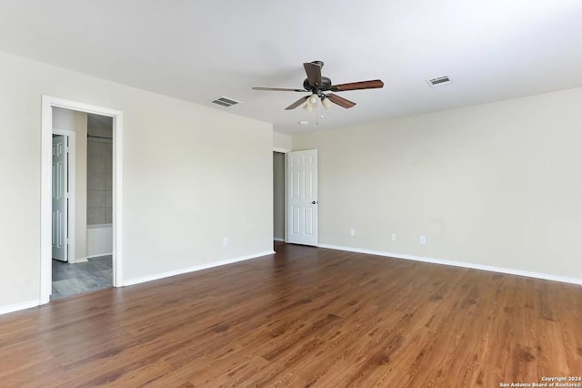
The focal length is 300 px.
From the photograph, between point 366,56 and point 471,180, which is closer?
point 366,56

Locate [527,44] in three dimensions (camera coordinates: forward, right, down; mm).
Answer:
(2684, 2128, -1344)

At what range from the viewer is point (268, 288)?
146 inches

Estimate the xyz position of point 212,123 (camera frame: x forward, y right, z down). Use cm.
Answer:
(483, -127, -114)

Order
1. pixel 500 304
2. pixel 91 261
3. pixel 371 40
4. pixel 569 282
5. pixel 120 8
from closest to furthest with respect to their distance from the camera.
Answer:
1. pixel 120 8
2. pixel 371 40
3. pixel 500 304
4. pixel 569 282
5. pixel 91 261

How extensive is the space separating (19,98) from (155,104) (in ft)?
4.66

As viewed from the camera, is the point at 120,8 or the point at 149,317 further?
the point at 149,317

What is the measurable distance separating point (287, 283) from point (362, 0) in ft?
10.3

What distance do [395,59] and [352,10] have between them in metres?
1.00

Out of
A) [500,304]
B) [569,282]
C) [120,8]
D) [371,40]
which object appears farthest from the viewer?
[569,282]

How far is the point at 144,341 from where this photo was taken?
2.40 metres

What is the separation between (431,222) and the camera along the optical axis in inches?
199

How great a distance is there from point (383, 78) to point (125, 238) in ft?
12.2

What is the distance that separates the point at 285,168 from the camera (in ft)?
23.1

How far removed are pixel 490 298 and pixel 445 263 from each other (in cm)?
157

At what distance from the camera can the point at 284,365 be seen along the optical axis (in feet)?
6.73

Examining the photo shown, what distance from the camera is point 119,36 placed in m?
2.59

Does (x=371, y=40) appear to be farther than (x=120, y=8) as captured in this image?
Yes

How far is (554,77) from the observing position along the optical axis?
3.50 metres

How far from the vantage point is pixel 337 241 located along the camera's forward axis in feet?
20.4

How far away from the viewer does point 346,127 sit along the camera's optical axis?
19.9 feet

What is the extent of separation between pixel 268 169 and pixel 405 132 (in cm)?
261

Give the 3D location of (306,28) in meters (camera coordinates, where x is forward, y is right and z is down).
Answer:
(2.43, 0.12, -1.34)
